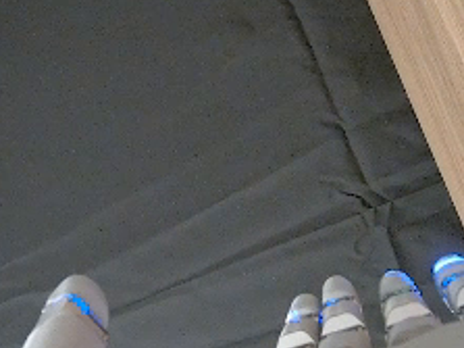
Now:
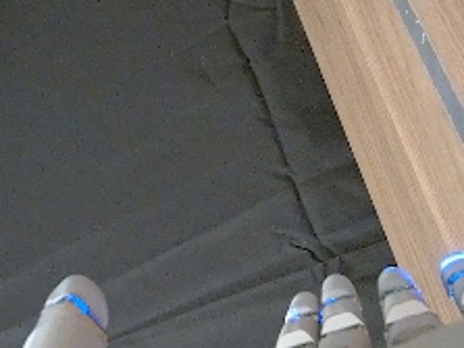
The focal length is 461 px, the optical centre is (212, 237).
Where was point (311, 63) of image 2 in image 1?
[358, 6]
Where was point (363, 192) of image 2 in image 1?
[417, 136]
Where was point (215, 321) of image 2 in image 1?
[266, 269]
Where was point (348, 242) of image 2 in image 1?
[399, 187]
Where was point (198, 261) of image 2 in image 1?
[247, 212]
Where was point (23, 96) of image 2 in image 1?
[66, 58]
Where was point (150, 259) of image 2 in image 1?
[200, 212]
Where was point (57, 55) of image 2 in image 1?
[97, 13]
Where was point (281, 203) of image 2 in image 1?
[330, 151]
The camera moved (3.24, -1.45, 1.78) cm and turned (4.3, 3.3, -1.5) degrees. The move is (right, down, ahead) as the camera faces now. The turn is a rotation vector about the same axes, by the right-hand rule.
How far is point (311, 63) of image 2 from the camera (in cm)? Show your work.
Same point in image 1: (358, 6)
Lens distortion: small, but non-square pixels can throw off triangulation
Estimated depth ≈ 65.9 cm
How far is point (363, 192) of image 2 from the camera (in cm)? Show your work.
Same point in image 1: (417, 136)
Lens distortion: small, but non-square pixels can throw off triangulation
Estimated depth ≈ 59.5 cm
